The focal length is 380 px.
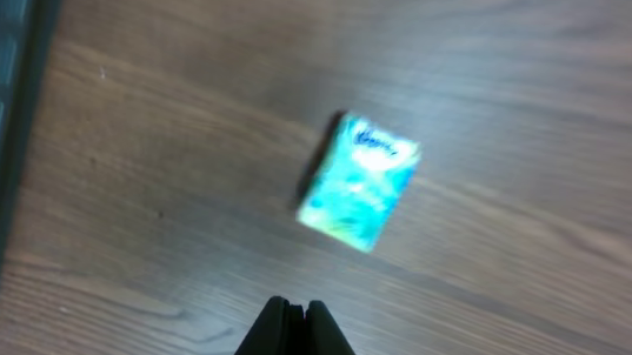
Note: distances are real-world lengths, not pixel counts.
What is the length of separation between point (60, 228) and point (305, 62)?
8.60 inches

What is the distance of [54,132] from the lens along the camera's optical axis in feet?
0.864

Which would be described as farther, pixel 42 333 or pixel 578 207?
pixel 42 333

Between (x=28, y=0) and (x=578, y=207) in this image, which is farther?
(x=578, y=207)

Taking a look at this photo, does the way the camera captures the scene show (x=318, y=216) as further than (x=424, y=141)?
No

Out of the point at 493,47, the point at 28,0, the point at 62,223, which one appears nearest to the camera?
the point at 28,0

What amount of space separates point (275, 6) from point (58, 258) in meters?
0.245

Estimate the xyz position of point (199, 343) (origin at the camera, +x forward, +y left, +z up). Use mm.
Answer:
(291, 91, -130)

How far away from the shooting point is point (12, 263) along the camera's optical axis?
0.281 m

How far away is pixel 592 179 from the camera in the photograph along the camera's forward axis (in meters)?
0.267

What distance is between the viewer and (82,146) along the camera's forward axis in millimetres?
265

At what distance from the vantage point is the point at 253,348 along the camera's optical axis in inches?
2.63

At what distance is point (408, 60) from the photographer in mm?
255

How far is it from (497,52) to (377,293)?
18.3cm

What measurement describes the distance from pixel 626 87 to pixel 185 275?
0.328 meters

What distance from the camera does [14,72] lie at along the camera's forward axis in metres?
0.214

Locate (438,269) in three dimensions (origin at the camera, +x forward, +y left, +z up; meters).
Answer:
(0.278, -0.087, -0.066)

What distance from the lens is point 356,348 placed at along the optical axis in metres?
0.289

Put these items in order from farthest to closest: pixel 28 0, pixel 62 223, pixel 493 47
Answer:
pixel 62 223
pixel 493 47
pixel 28 0

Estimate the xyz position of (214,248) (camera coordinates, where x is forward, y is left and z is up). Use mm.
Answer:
(277, 75, -52)

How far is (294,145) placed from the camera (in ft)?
0.866

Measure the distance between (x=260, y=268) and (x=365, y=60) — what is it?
0.536ft

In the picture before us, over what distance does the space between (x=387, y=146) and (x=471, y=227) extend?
0.304 ft
